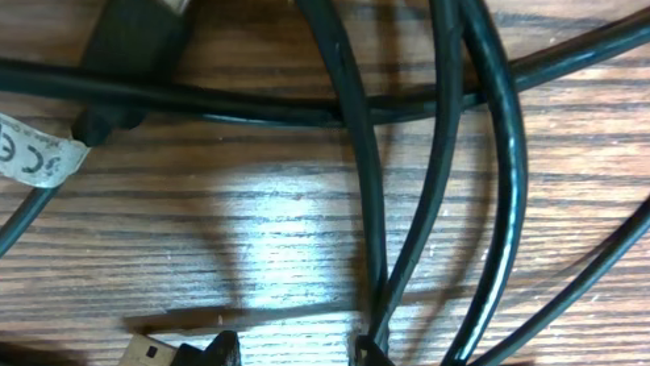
The spot at <248, 252> is it farther from camera than the spot at <279, 0>? (yes/no) Yes
How far does the spot at <76, 28> lie from the point of view of this shot? (in inches) Roughly is fine. I'd estimate 3 inches.
From where this photo was taken, how far away is the spot at <283, 202>? (in inches) Roughly is fine. Approximately 3 inches.
distance the spot at <608, 19> and the spot at <279, 0>
(in inches) Roughly is fine. About 2 inches.
How far does the spot at <509, 13> lie from the point of view of this shot? (in inches) Roughly is fine. The depth is 3 inches.
Camera-to-spot at <323, 191> range? (in inches) Roughly is fine. That's 3 inches.
